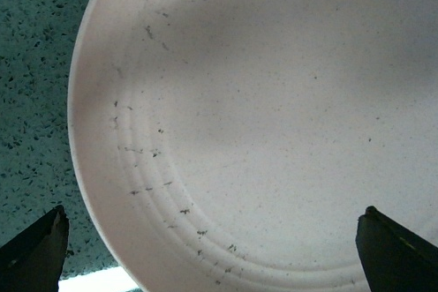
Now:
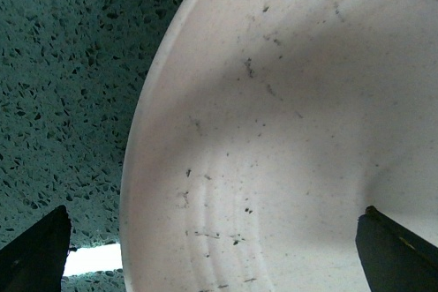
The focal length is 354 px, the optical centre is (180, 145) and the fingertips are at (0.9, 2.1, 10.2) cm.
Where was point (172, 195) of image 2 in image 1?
[105, 119]
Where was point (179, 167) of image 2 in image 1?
[109, 99]
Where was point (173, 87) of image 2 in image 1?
[97, 41]
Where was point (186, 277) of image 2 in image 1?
[121, 180]
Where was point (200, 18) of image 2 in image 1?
out of view
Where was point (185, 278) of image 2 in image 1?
[119, 180]
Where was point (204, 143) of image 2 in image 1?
[125, 83]
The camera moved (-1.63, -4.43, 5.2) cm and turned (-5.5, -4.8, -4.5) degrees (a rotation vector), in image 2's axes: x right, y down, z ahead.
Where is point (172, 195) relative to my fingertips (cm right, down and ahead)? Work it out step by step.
Same point in image 1: (105, 119)
Lens distortion: small
Without the rotation = (105, 119) rotated by (5.5, 4.8, 4.5) degrees = (138, 80)
Parallax in y = 80 - 195 = -115 px
Pixels from centre = 80 - 145 = -65 px
Depth = (focal length * move down - pixels from centre * move ahead) / parallax = (354 * (-4.43) - (-65) * 5.2) / (-115) = (-1568.22 - (-338)) / (-115) = -1230.22 / (-115) = 10.7 cm
Right of the camera = (x - centre x) * depth / focal length = (172 - 180) * 10.7 / 354 = -0.2 cm
Down from the camera = (y - centre y) * depth / focal length = (195 - 145) * 10.7 / 354 = 1.5 cm
Offset = (right, down, depth) - fingertips = (-0.2, 1.5, 10.7) - (0.9, 2.1, 10.2) = (-1.1, -0.6, 0.5) cm
Is that point where the fingertips would close? maybe
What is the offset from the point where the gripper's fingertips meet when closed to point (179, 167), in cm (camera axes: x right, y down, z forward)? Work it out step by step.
Same point in image 1: (109, 99)
Lens distortion: small
Without the rotation = (109, 99) rotated by (5.5, 4.8, 4.5) degrees = (144, 60)
Parallax in y = 60 - 167 = -107 px
Pixels from centre = 60 - 145 = -85 px
Depth = (focal length * move down - pixels from centre * move ahead) / parallax = (354 * (-4.43) - (-85) * 5.2) / (-107) = (-1568.22 - (-442)) / (-107) = -1126.22 / (-107) = 10.5 cm
Right of the camera = (x - centre x) * depth / focal length = (179 - 180) * 10.5 / 354 = 0.0 cm
Down from the camera = (y - centre y) * depth / focal length = (167 - 145) * 10.5 / 354 = 0.7 cm
Offset = (right, down, depth) - fingertips = (0.0, 0.7, 10.5) - (0.9, 2.1, 10.2) = (-0.9, -1.4, 0.3) cm
Is that point where the fingertips would close? maybe
